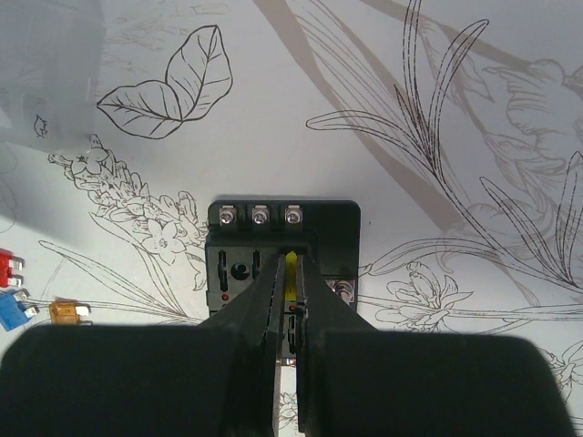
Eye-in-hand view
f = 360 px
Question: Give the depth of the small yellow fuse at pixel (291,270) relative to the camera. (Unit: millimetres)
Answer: 126

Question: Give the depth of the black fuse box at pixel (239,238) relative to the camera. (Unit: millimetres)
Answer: 160

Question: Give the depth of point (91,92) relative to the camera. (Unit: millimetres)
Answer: 161

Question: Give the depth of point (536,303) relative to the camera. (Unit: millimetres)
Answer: 174

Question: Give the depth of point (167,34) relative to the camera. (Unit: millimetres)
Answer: 153

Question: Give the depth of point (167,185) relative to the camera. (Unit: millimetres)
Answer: 169

